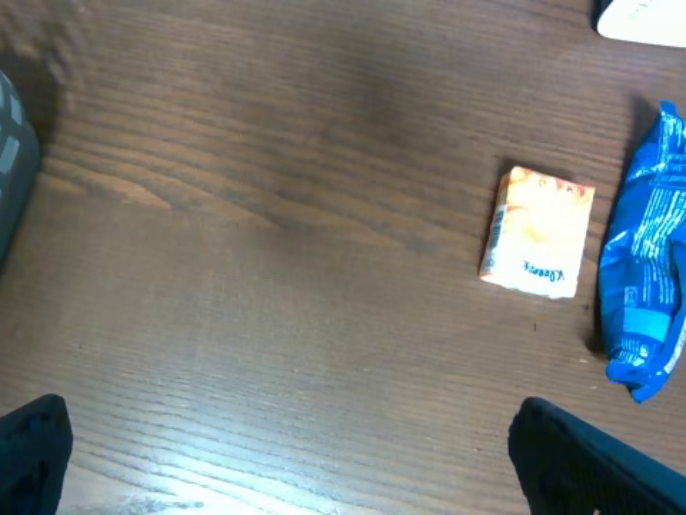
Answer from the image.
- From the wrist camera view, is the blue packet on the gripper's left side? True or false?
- False.
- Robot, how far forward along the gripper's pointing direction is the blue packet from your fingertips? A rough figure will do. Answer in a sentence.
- The approach-axis offset between the TCP and the blue packet is 21 cm.
